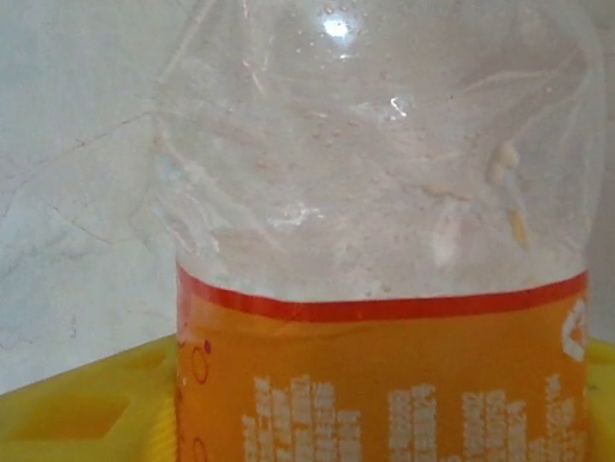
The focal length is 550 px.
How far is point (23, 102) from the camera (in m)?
0.29
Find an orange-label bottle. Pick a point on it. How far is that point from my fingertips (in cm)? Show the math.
Where the fingertips would meet: pixel (371, 359), depth ~ 9.3 cm
Orange-label bottle: pixel (445, 392), depth ~ 5.7 cm
Forward = object depth - fingertip depth = 5.7 - 9.3 = -3.6 cm
Right of the fingertips ~ 0.7 cm
Down from the fingertips ~ -1.0 cm
Total distance = sqrt(forward**2 + right**2 + down**2) = sqrt((-3.6)**2 + 0.7**2 + (-1.0)**2) = 3.8 cm
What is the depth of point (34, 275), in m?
0.29
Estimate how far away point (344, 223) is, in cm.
6.7
